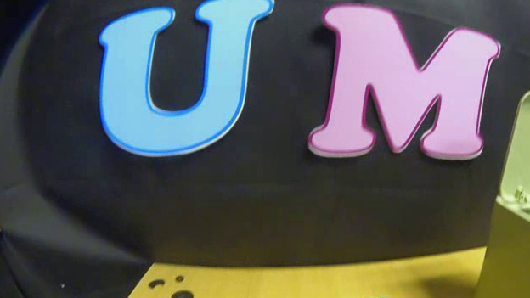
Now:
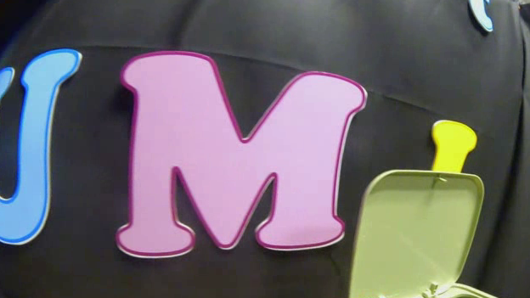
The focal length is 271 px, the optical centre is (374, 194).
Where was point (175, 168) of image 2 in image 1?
[369, 84]
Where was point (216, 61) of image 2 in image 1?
[395, 14]
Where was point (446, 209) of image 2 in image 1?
out of view
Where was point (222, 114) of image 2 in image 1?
[404, 50]
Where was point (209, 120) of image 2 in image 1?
[394, 54]
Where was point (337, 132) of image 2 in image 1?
[481, 72]
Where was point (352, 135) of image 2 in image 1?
[491, 75]
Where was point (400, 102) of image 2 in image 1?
[522, 55]
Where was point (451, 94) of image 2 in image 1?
out of view
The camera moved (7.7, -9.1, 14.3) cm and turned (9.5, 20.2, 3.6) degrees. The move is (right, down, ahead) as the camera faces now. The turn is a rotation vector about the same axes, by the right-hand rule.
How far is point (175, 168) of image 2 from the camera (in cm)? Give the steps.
Match in image 1: (369, 84)
Lens distortion: too large to triangulate
Depth ≈ 27.0 cm
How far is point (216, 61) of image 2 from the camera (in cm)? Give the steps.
Match in image 1: (395, 14)
Lens distortion: too large to triangulate
Depth ≈ 26.7 cm
